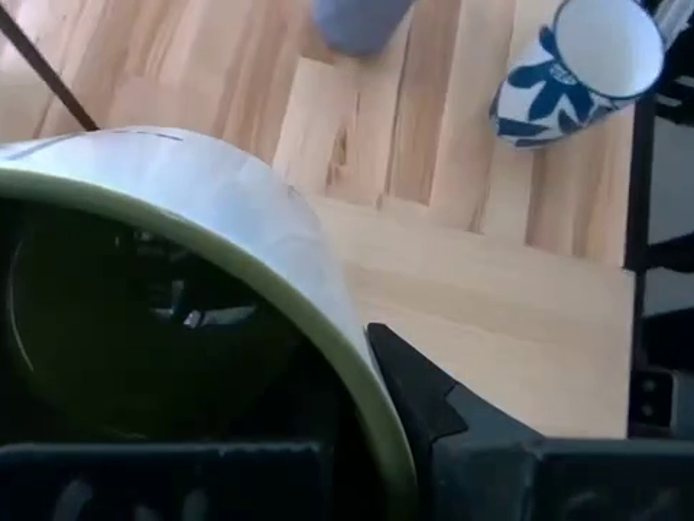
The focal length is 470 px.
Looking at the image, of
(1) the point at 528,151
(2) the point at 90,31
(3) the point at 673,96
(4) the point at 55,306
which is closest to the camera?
(4) the point at 55,306

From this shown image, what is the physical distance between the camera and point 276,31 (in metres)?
0.40

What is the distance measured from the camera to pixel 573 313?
356 millimetres

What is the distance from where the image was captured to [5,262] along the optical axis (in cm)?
11.8

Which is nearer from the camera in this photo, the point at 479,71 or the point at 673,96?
the point at 479,71

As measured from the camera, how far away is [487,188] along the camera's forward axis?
41.0 centimetres

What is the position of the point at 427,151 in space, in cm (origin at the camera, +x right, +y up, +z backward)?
(6.7, 9.3, -40.5)

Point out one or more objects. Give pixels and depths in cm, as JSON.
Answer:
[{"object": "flower mug", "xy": [579, 65], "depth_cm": 32.1}]

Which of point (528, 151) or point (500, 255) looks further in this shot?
point (528, 151)

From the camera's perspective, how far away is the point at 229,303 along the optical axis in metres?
0.13

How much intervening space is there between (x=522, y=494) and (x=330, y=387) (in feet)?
0.12

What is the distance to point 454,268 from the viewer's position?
342 millimetres

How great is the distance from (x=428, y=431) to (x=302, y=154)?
1.112ft

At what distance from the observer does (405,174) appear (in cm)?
39.6

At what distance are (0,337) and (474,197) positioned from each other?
1.174 feet

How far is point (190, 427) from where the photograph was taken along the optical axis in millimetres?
141

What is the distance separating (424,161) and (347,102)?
8.2cm

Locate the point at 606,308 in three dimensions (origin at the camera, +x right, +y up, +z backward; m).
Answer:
(0.193, -0.036, -0.362)
